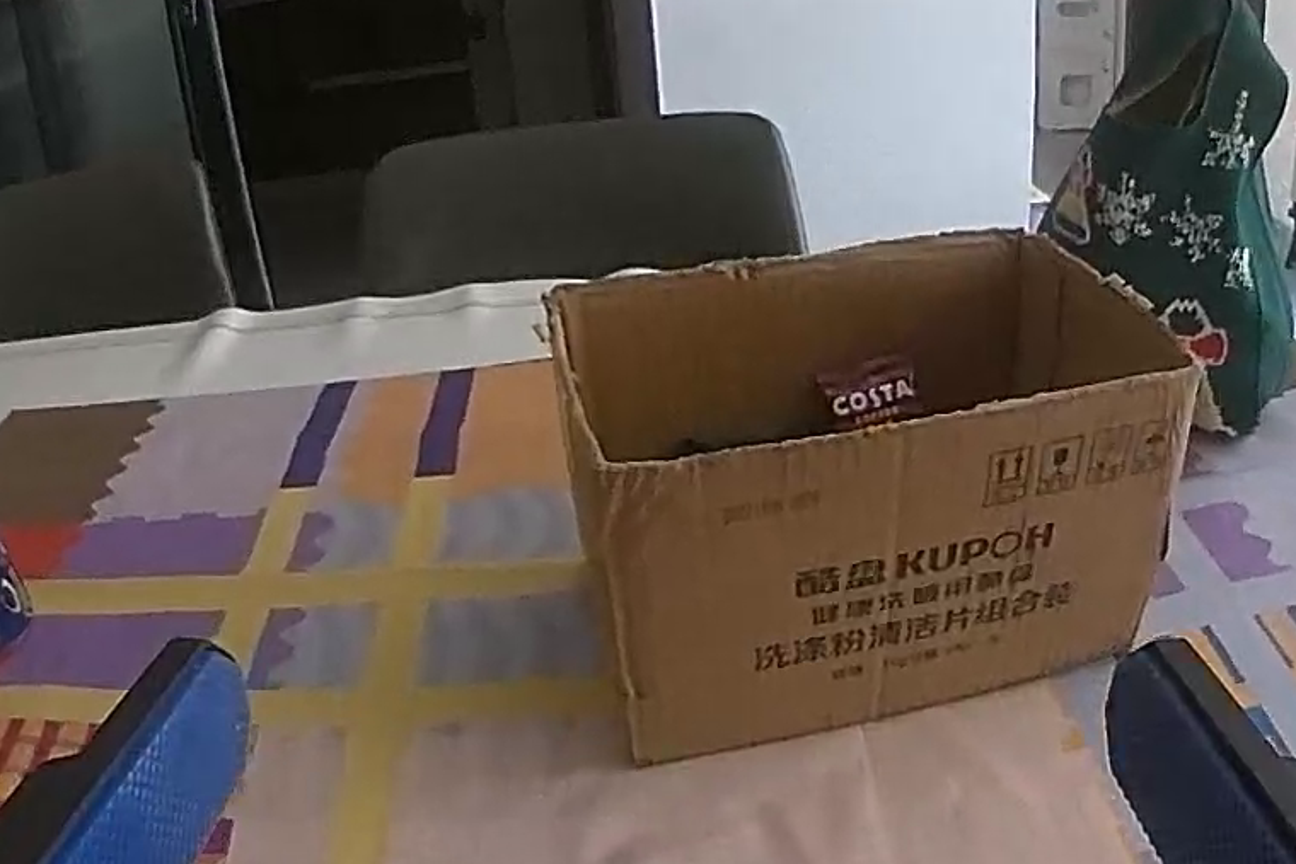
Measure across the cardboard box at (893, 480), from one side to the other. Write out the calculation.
True size ≈ 20.2 cm
Edges: (855, 249), (931, 703)
Size in pixels = √((931 - 855)² + (703 - 249)²) = 460 px
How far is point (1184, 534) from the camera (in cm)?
49.3
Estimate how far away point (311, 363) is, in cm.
74.9
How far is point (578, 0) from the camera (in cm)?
160.5
